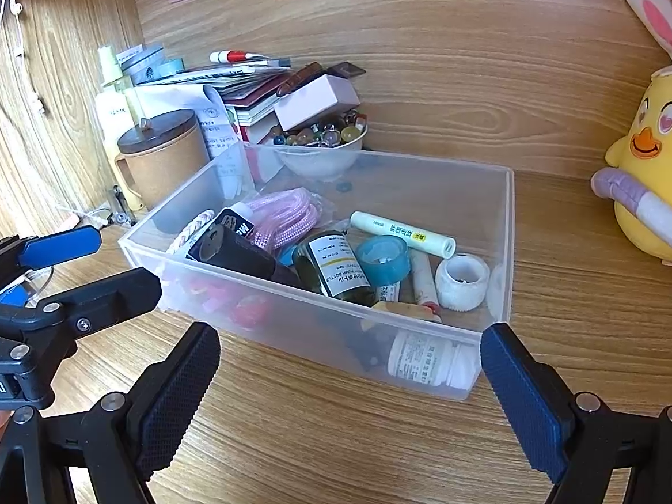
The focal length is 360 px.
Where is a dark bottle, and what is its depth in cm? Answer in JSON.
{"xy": [335, 269], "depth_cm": 22.3}
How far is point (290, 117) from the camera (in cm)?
36.7
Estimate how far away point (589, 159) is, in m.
0.34
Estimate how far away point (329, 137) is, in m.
0.36
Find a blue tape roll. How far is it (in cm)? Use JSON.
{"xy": [383, 257], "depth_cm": 25.1}
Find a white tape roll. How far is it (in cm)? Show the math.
Position in the image: (460, 280)
Endpoints: (435, 283), (488, 283)
Size in the image = 488 - 435 = 53 px
Actual size ≈ 3.7 cm
Distance from the camera = focal length * actual size / size in the image = 360 * 3.7 / 53 = 25.1 cm
